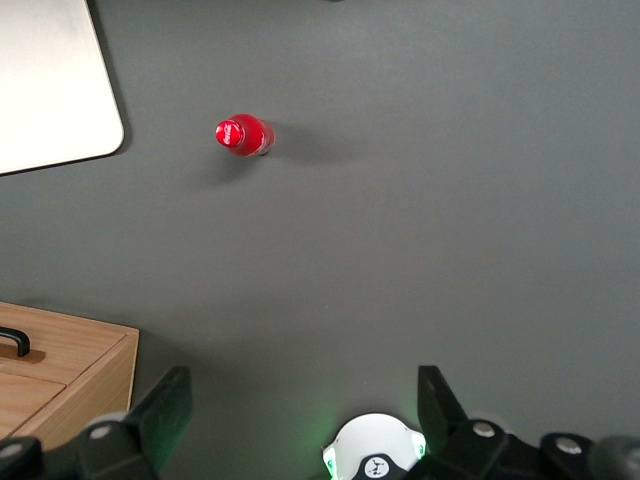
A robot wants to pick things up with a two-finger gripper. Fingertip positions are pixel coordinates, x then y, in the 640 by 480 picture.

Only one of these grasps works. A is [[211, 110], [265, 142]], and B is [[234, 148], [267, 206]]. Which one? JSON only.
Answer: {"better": "A", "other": "finger_hits_object"}

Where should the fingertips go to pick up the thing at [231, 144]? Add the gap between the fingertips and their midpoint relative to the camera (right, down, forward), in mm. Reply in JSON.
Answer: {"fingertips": [[238, 162], [243, 114]], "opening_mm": 55, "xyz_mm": [-97, -118, 445]}

